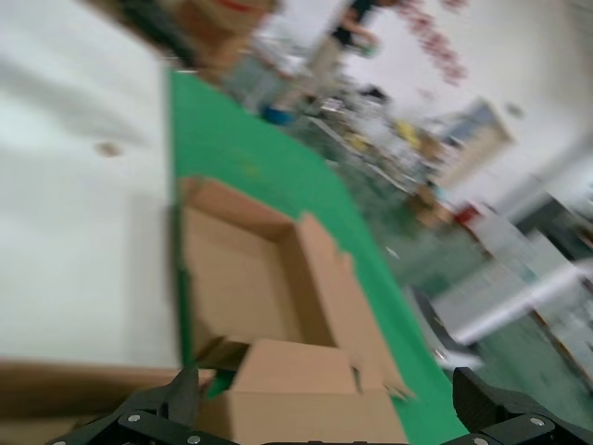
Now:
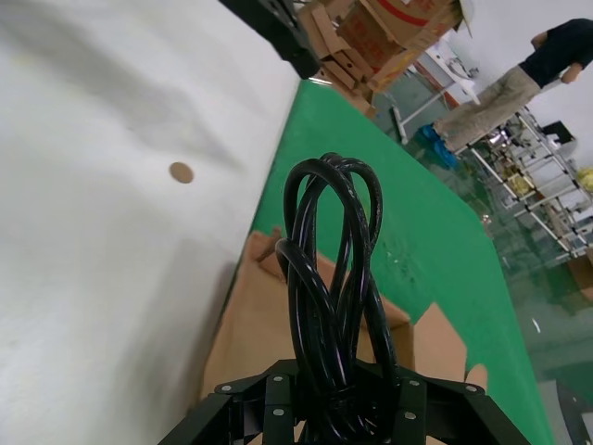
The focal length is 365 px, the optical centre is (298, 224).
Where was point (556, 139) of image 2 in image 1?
[376, 100]
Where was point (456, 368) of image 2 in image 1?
[331, 252]
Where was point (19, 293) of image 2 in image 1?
[41, 234]
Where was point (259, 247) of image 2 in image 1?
[186, 187]
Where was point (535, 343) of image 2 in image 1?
[398, 269]
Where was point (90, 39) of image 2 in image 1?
out of view
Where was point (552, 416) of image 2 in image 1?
[414, 310]
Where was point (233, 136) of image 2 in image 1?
[132, 120]
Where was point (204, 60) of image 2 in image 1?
[85, 61]
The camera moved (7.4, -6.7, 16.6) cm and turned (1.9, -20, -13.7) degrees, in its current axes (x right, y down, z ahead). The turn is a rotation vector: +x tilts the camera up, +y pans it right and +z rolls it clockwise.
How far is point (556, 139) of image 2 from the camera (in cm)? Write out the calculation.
Same point in image 1: (376, 100)
Lens distortion: small
Corrected for the turn = (376, 100) rotated by (-1.9, 20, 13.7) degrees = (556, 136)
Parallax in y = 136 - 139 = -3 px, too small to triangulate
Depth by eye: about 412.3 cm
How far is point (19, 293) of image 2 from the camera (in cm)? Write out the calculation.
Same point in image 1: (41, 234)
Lens distortion: small
Corrected for the turn = (41, 234) rotated by (-1.9, 20, 13.7) degrees = (201, 206)
Parallax in x = 201 - 19 = 182 px
Pixels from centre = 201 - 298 = -97 px
Depth = (focal length * move right - pixels from centre * move ahead) / parallax = (365 * 7.4 - (-97) * 16.6) / 182 = (2701 - (-1610.2)) / 182 = 4311.2 / 182 = 23.7 cm
